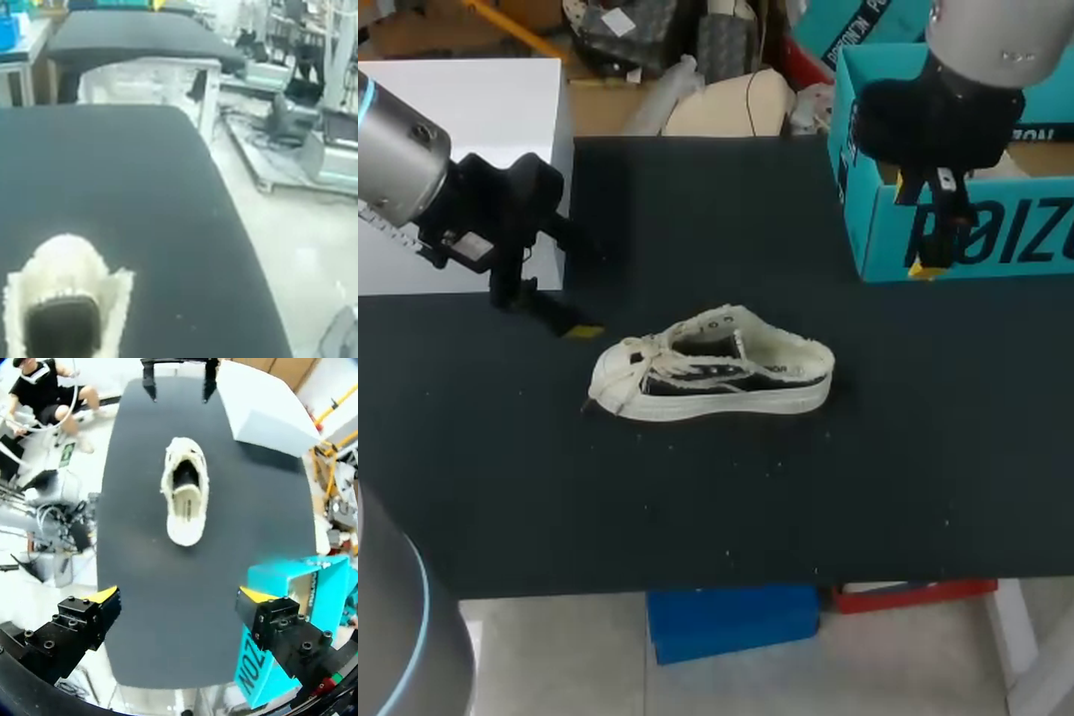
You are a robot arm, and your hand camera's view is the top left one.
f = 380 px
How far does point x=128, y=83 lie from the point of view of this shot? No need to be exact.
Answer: Estimated at 2798 mm.
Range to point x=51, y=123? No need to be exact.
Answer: 677 mm.
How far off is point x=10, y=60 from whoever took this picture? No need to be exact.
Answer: It's roughly 1296 mm from the lens.
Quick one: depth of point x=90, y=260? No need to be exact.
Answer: Somewhere near 323 mm.
